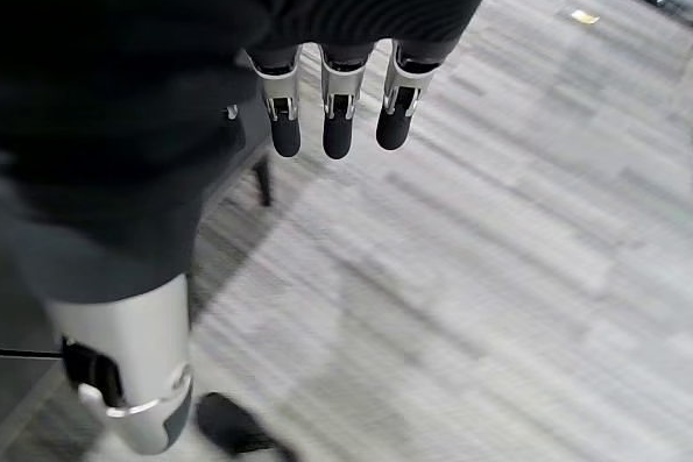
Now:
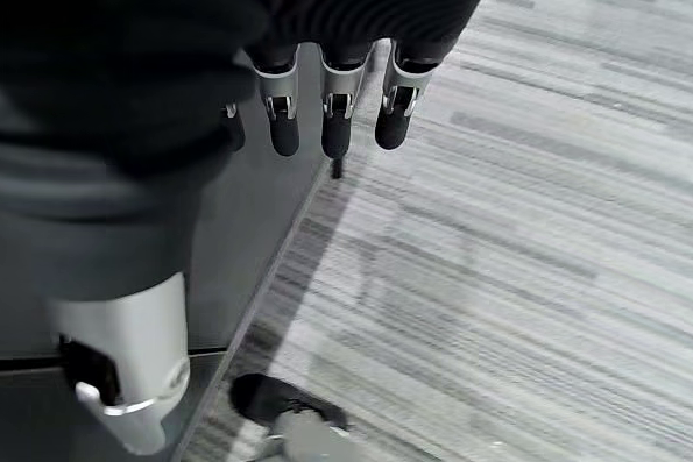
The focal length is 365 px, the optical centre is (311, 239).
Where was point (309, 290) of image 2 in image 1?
[205, 310]
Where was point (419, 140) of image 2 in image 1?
[352, 189]
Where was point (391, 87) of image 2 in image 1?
on the gripper
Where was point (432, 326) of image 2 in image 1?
[314, 372]
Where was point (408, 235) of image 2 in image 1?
[316, 277]
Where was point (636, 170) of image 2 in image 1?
[536, 265]
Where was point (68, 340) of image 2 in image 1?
on the gripper
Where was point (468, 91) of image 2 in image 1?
[407, 156]
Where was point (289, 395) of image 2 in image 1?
hidden
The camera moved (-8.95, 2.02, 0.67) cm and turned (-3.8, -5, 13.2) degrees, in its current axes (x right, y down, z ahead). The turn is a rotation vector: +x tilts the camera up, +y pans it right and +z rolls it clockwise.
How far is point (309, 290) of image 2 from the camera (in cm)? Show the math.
In image 1: (205, 310)
Lens distortion: small
With the camera's turn undone = (205, 310) rotated by (3.8, 5, -13.2) degrees = (255, 302)
Parallax in x = 255 − 309 = -54 px
Pixels from centre = 255 − 311 = -56 px
Depth = (focal length × move right − pixels from centre × move ahead) ÷ parallax = (365 × (-8.95) − (-56) × 0.67) ÷ (-54) = (-3266.75 − (-37.52)) ÷ (-54) = -3229.23 ÷ (-54) = 59.8 cm
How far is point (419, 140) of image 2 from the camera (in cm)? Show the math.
In image 1: (352, 189)
Lens distortion: small
With the camera's turn undone = (352, 189) rotated by (3.8, 5, -13.2) degrees = (369, 151)
Parallax in x = 369 − 419 = -50 px
Pixels from centre = 369 − 311 = 58 px
Depth = (focal length × move right − pixels from centre × move ahead) ÷ parallax = (365 × (-8.95) − 58 × 0.67) ÷ (-50) = (-3266.75 − 38.86) ÷ (-50) = -3305.61 ÷ (-50) = 66.1 cm
